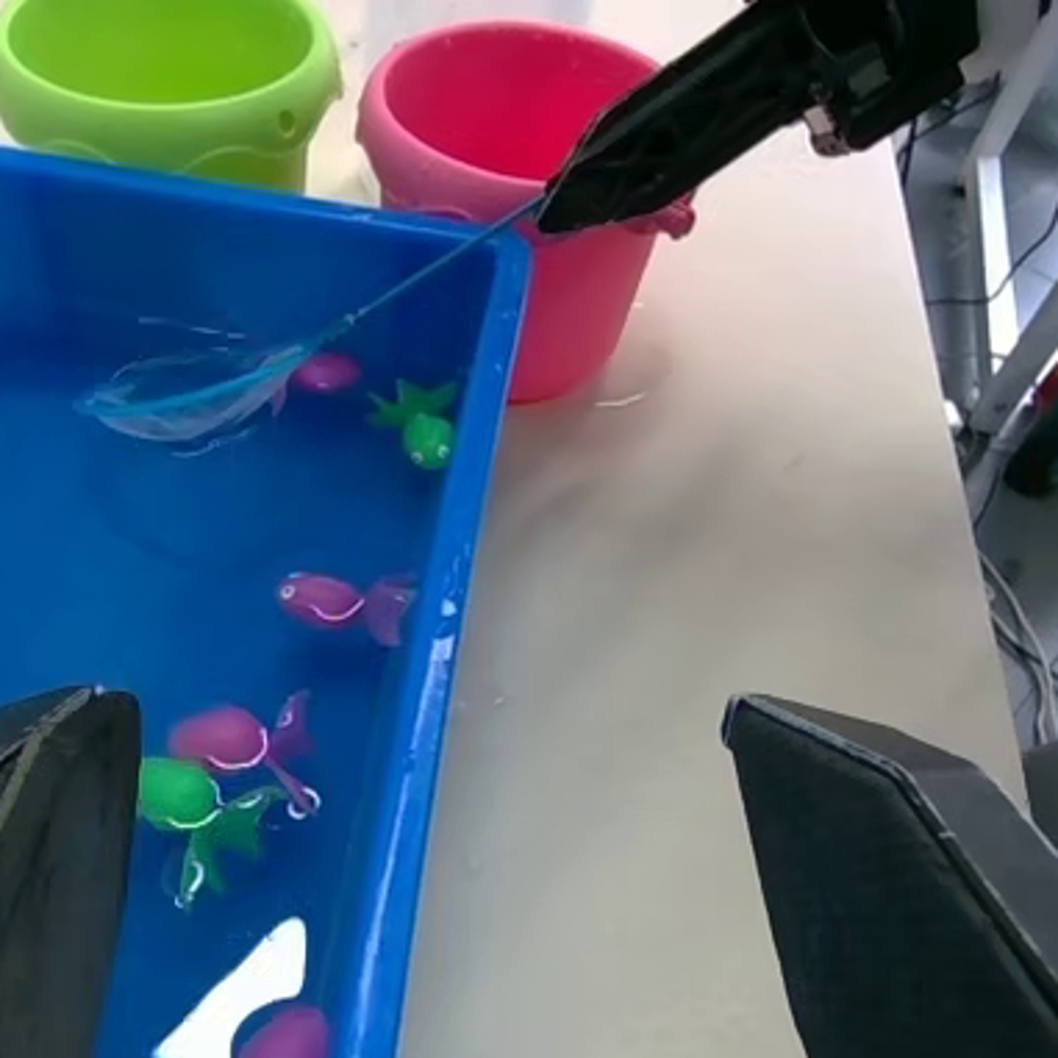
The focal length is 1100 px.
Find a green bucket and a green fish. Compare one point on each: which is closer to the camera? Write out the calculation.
Green bucket: pixel (187, 68), depth ≈ 39.7 cm
Green fish: pixel (179, 798), depth ≈ 25.4 cm
Compare the depths: 25.4 < 39.7
Answer: green fish
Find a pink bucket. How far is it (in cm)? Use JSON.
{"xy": [476, 109], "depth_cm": 38.4}
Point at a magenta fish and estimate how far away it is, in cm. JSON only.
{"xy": [315, 598], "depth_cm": 30.4}
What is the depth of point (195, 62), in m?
0.396
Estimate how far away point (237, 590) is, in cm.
31.2
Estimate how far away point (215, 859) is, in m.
0.260
